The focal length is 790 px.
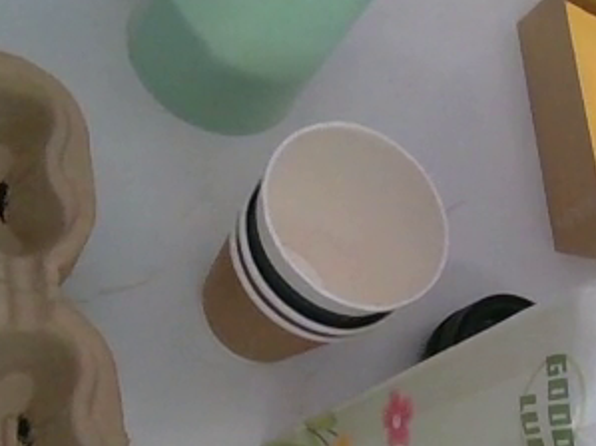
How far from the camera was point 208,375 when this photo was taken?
0.420 meters

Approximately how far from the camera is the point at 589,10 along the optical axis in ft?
2.071

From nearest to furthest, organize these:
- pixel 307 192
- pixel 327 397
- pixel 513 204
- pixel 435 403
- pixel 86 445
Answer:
pixel 435 403, pixel 86 445, pixel 307 192, pixel 327 397, pixel 513 204

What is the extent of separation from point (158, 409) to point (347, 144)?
164 mm

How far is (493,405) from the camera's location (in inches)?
8.89

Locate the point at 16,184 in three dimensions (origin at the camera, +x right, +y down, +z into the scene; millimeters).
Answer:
(-122, -16, 372)

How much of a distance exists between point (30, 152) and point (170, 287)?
0.102 m

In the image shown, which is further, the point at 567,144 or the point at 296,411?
the point at 567,144

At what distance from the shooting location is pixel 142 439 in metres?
0.393

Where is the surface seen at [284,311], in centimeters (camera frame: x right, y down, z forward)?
(-0.6, 3.9, 34.2)

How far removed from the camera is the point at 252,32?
409 millimetres

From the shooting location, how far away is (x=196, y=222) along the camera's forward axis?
0.456m

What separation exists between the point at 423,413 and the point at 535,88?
0.418 metres

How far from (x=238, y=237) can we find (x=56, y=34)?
0.190m

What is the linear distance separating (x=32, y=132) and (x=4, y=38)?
0.111m

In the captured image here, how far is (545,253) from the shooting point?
561 mm

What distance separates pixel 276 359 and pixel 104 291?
0.306 feet

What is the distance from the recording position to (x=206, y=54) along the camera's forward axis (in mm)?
432

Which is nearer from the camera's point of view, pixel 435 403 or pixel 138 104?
pixel 435 403

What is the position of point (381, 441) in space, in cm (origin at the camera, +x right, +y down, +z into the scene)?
(3.1, 8.3, 29.1)

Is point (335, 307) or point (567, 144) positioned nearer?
point (335, 307)

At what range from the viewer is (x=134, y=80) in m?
0.478

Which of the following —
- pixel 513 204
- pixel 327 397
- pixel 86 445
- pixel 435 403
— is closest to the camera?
pixel 435 403
